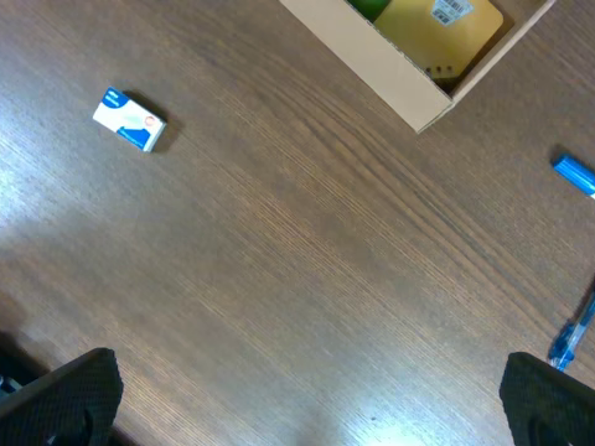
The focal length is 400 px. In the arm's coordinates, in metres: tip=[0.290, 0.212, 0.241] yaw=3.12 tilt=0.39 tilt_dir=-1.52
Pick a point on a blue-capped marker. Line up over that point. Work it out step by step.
Blue-capped marker: pixel (581, 177)
Where the gripper would land: (322, 250)
Error right in the picture: about 0.208 m
Error up in the picture: about 0.062 m
Picture right, in the arm's axes = (cos(yaw), sin(yaw)) = (cos(3.12), sin(3.12)) = (-1.000, 0.022)
Picture up, in the arm's axes = (-sin(yaw), cos(yaw)) = (-0.022, -1.000)
Move = error right * picture right + error up * picture up = 0.208 * (-1.000, 0.022) + 0.062 * (-0.022, -1.000) = (-0.209, -0.057) m
New position = tip + move = (0.290, 0.212) + (-0.209, -0.057) = (0.081, 0.155) m
Distance to move = sqrt((-0.209)^2 + (-0.057)^2) = 0.217 m
Lined up to begin with (within 0.02 m)? 0.217 >= 0.02, so no
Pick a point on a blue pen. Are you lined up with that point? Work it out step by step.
Blue pen: pixel (565, 345)
Where the gripper would land: (322, 250)
Error right in the picture: about 0.206 m
Error up in the picture: about -0.078 m
Picture right, in the arm's axes = (cos(yaw), sin(yaw)) = (cos(3.12), sin(3.12)) = (-1.000, 0.022)
Picture up, in the arm's axes = (-sin(yaw), cos(yaw)) = (-0.022, -1.000)
Move = error right * picture right + error up * picture up = 0.206 * (-1.000, 0.022) + (-0.078) * (-0.022, -1.000) = (-0.204, 0.083) m
New position = tip + move = (0.290, 0.212) + (-0.204, 0.083) = (0.086, 0.295) m
Distance to move = sqrt((-0.204)^2 + 0.083^2) = 0.220 m
Lined up (within 0.02 m)? 0.220 >= 0.02, so no
